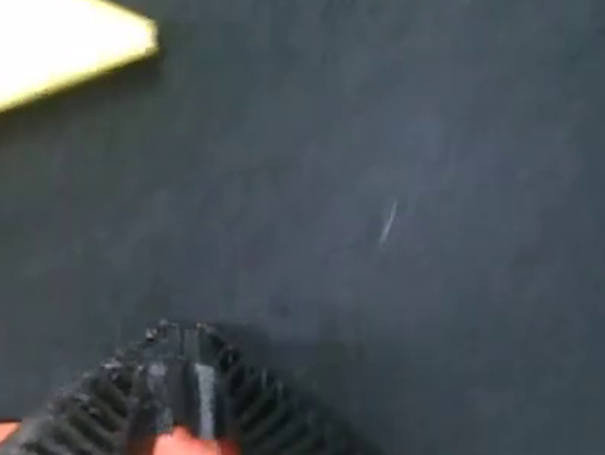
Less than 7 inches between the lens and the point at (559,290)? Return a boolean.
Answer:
True
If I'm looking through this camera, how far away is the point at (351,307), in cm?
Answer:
12.3 centimetres
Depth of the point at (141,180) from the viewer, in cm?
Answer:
11.0 centimetres
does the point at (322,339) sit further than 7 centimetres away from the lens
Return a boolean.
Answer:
True
